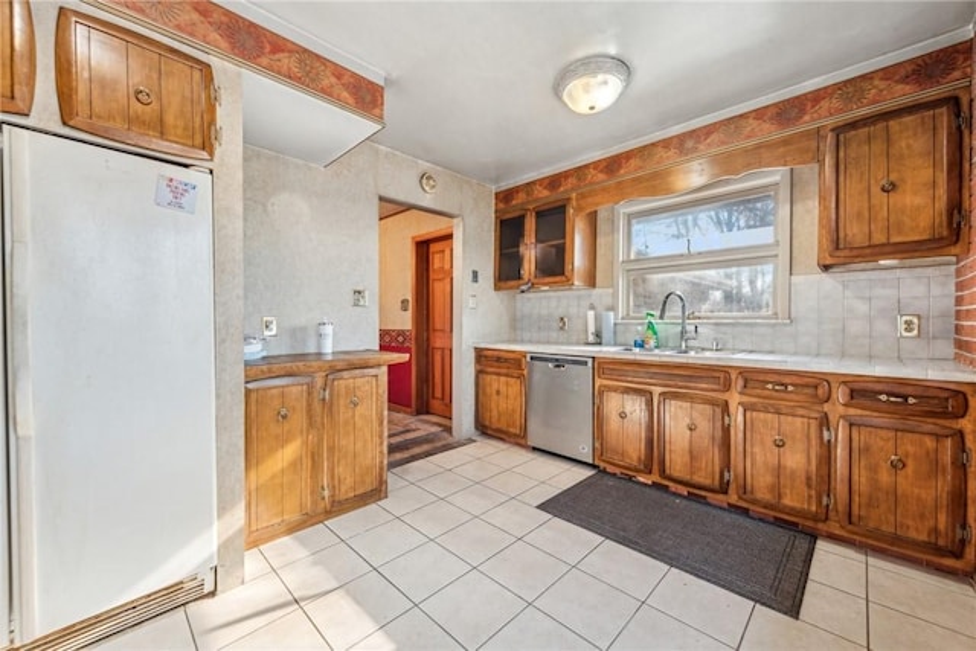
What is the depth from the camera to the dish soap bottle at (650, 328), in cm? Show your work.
Edges: (650, 311), (651, 349)
Actual span across the line of sight ≈ 29.9 cm
Apparent span = √((651 − 650)² + (349 − 311)²) = 38 px
Focal length ≈ 400 px
Depth = focal length × actual span ÷ apparent span = 400 × 29.9 ÷ 38 = 314.7 cm
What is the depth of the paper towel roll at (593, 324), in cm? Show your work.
Edges: (591, 305), (593, 343)
Actual span across the line of sight ≈ 35.3 cm
Apparent span = √((593 − 591)² + (343 − 305)²) = 38 px
Depth = focal length × actual span ÷ apparent span = 400 × 35.3 ÷ 38 = 371.6 cm
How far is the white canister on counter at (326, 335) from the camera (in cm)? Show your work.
Edges: (325, 320), (325, 354)
Actual span across the line of sight ≈ 22.9 cm
Apparent span = 354 − 320 = 34 px
Depth = focal length × actual span ÷ apparent span = 400 × 22.9 ÷ 34 = 269.4 cm
